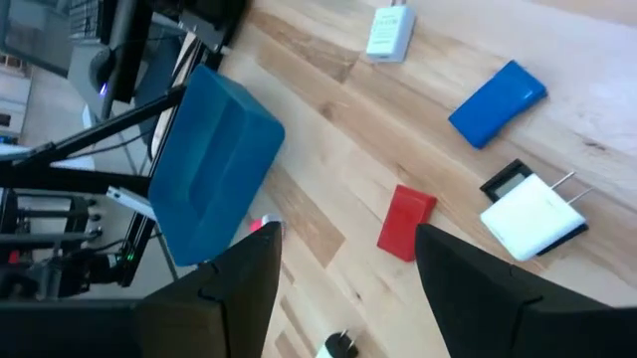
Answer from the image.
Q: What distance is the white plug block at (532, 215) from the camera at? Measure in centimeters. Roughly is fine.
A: 20cm
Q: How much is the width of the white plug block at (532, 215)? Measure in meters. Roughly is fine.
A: 0.04m
